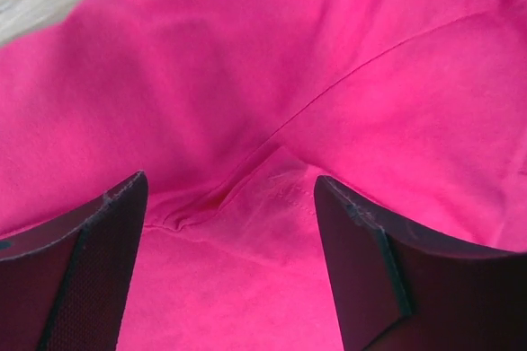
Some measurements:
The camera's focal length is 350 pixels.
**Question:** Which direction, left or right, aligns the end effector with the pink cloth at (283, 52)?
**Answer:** Right.

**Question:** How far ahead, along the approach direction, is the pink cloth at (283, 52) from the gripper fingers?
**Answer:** 5.6 cm.

